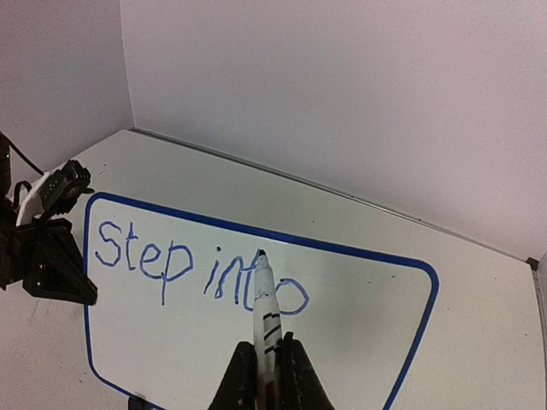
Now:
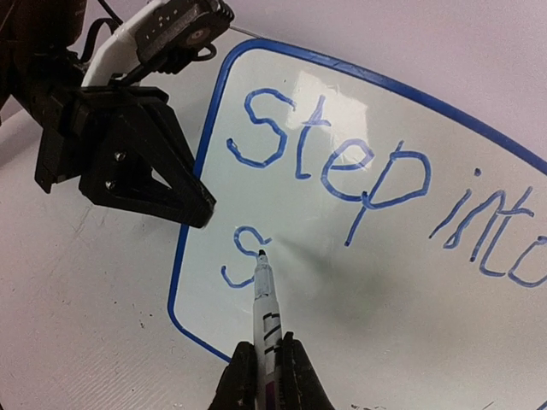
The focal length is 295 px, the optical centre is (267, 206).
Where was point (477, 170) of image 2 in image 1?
[218, 247]
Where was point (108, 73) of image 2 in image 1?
[30, 216]
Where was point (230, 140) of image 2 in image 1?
[96, 252]
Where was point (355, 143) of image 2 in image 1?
[151, 246]
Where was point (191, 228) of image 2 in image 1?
[89, 306]
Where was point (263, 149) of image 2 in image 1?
[111, 255]
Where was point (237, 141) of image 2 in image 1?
[99, 252]
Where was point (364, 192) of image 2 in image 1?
[162, 272]
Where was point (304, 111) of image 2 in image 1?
[125, 232]
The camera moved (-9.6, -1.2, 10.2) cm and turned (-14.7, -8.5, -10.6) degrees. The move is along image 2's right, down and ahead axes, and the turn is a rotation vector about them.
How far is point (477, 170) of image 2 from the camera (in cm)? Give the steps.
Same point in image 1: (218, 247)
Lens distortion: too large to triangulate
Depth ≈ 10.7 cm
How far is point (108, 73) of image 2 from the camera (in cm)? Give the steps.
Same point in image 1: (30, 216)
Lens distortion: too large to triangulate
Depth ≈ 14.5 cm
